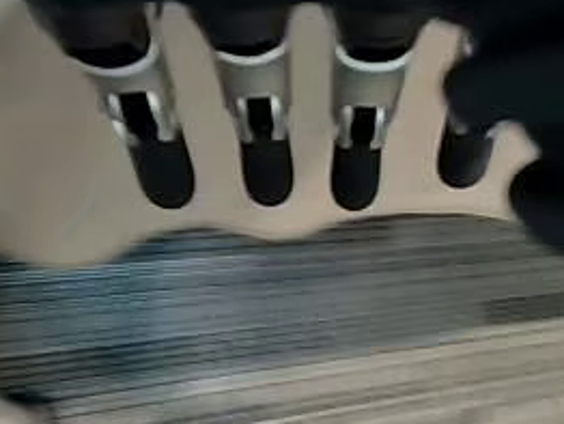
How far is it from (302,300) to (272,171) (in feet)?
1.443

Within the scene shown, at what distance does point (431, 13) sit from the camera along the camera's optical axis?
7.3 cm

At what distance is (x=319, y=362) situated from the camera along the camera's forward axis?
596 mm

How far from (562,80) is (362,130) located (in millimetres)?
100

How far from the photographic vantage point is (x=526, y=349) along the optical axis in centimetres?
65.2

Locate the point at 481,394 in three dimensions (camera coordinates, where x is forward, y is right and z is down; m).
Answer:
(0.631, 0.201, 0.184)

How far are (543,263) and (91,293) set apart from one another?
45.3 centimetres

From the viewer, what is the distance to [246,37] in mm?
129

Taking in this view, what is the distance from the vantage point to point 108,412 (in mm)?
545

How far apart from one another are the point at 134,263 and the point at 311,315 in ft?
0.545

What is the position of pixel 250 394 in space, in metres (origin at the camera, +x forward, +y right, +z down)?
(0.575, -0.027, 0.165)

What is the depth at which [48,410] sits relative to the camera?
53.4cm

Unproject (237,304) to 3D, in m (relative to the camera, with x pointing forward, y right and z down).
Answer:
(0.586, -0.039, 0.084)

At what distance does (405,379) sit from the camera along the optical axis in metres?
0.614

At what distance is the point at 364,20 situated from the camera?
11.6 centimetres

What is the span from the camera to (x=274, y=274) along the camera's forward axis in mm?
600
